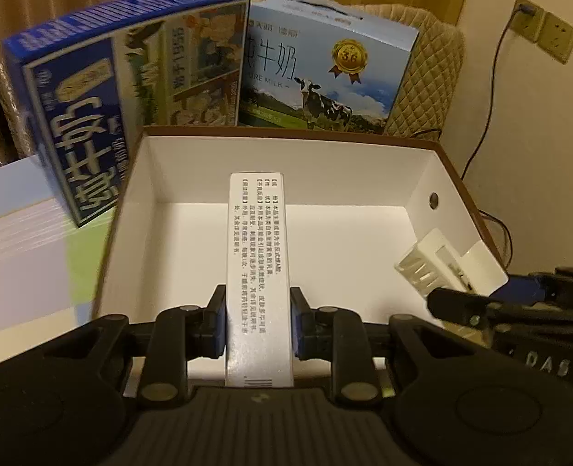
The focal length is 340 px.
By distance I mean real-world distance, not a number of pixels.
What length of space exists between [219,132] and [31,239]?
0.270 metres

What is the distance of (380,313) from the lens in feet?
1.178

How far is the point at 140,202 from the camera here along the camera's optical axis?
32.3 cm

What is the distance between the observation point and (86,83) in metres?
0.257

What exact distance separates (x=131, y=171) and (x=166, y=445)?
0.283 meters

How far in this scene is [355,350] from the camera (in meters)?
0.081

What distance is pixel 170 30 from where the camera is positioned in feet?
0.959

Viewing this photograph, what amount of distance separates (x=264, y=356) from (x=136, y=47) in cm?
30.5

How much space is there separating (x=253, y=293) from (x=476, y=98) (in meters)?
0.861

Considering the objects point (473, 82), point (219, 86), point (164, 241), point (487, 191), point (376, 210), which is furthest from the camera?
point (487, 191)

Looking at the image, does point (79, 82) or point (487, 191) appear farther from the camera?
point (487, 191)

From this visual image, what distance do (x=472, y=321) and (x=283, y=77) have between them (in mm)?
403

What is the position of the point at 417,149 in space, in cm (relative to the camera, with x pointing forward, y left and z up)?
(37.9, -15.7, 9.7)

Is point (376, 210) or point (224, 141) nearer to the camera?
point (224, 141)

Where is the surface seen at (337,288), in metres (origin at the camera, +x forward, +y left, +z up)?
(0.370, -0.057, -0.060)

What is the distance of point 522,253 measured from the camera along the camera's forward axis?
737 millimetres

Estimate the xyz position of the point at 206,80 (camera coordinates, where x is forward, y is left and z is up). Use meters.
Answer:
(0.384, 0.097, 0.187)

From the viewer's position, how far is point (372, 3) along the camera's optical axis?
0.537 m

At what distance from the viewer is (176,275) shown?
0.350m

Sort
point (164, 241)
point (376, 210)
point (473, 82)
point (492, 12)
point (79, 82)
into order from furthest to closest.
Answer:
point (473, 82) → point (492, 12) → point (376, 210) → point (164, 241) → point (79, 82)

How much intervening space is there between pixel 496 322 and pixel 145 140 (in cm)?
33.9

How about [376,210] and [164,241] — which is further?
[376,210]

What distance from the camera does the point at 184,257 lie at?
0.366 m
